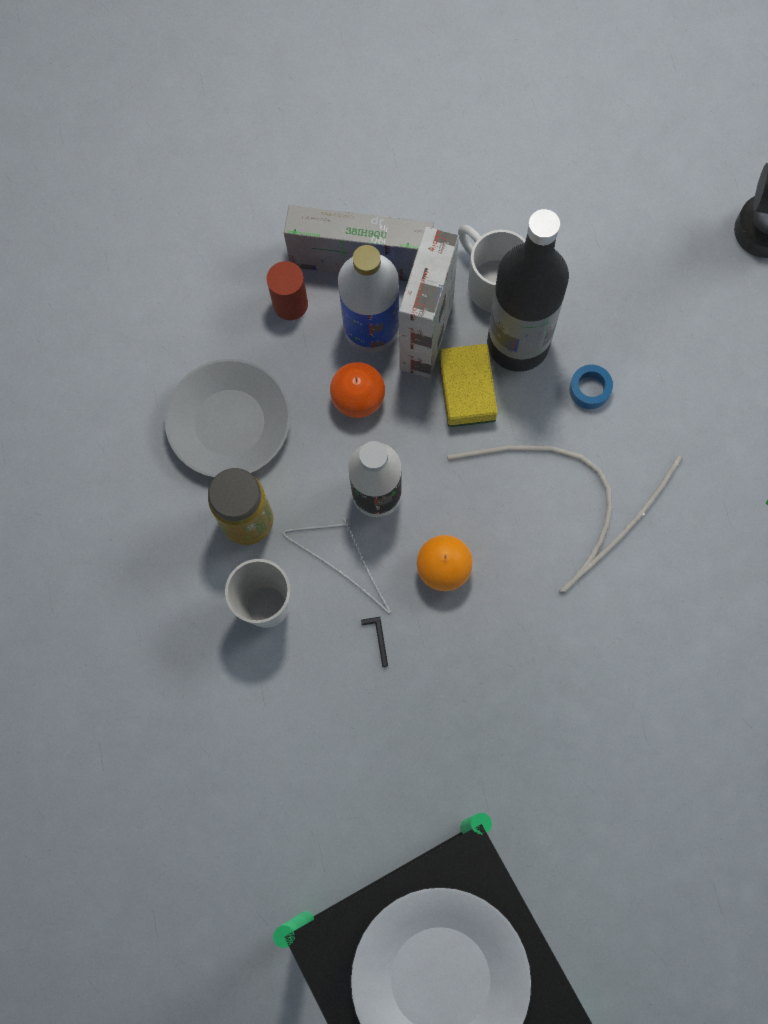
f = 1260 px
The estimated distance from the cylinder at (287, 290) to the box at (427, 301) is 0.7 ft.
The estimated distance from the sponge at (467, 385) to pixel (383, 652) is 1.1 ft.
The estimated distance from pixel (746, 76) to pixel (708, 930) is 3.4 ft.
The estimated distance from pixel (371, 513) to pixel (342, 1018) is 1.9 ft.
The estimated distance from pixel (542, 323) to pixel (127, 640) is 1.9 ft.
